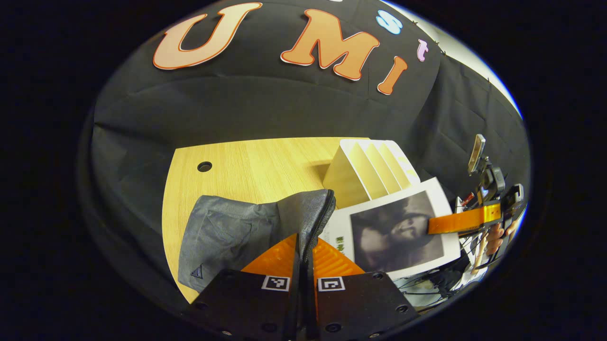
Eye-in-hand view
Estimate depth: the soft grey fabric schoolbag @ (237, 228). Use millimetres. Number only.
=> 333
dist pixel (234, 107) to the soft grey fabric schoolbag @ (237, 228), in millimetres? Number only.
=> 465
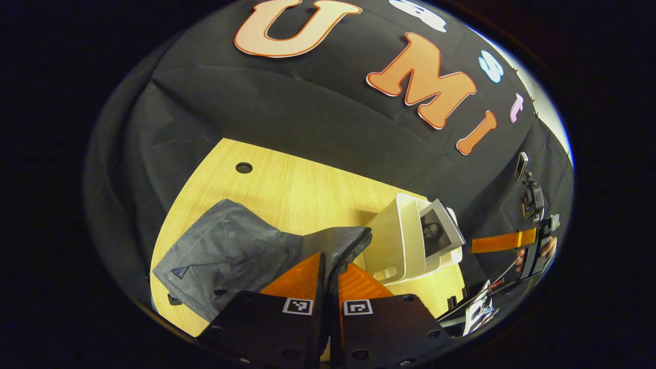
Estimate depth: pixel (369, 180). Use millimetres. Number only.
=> 767
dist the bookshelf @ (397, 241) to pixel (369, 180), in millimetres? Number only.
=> 456
